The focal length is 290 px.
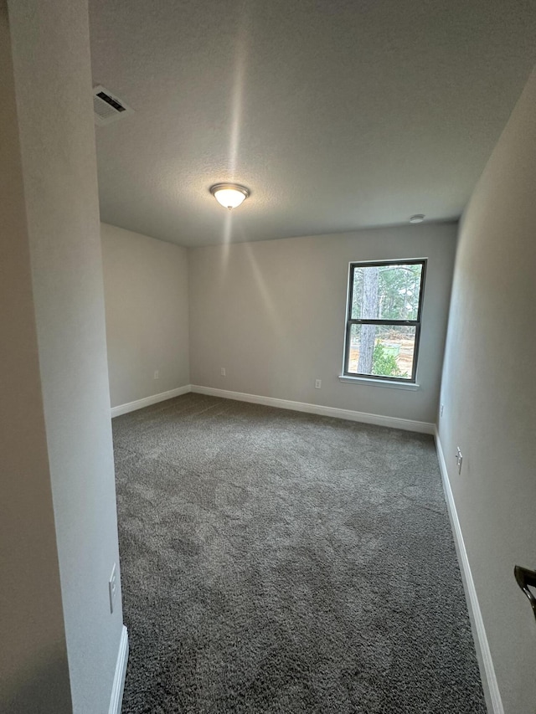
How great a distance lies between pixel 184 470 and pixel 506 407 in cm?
238

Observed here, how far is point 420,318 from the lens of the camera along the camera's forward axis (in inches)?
136

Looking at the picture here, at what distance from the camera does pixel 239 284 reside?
4.45m

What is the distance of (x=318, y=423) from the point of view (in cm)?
377

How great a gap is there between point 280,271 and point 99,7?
3.21 m

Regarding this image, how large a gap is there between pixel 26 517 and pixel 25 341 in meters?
0.37

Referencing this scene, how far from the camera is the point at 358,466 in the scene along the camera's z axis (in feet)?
8.96

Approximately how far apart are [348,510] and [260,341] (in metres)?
2.77

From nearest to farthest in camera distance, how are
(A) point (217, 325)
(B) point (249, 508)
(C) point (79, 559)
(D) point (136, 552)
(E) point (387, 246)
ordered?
1. (C) point (79, 559)
2. (D) point (136, 552)
3. (B) point (249, 508)
4. (E) point (387, 246)
5. (A) point (217, 325)

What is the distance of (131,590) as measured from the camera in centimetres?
148

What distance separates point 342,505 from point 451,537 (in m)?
0.70

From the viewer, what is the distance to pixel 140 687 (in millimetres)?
1098

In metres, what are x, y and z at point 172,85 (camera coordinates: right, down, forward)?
(-0.45, -1.26, 1.35)

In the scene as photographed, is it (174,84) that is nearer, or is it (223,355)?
(174,84)

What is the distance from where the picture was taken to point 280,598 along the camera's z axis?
1453 mm

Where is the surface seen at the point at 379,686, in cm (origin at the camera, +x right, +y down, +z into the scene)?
(43, 127, 111)

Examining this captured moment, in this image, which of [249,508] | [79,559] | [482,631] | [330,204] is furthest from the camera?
[330,204]

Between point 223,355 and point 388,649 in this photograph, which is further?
point 223,355

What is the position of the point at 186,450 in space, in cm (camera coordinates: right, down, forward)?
(-84, 96, 297)

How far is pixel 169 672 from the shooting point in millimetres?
1143

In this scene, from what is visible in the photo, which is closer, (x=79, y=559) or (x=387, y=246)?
(x=79, y=559)

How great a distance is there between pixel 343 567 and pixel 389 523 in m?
0.55

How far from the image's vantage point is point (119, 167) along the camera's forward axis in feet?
6.94
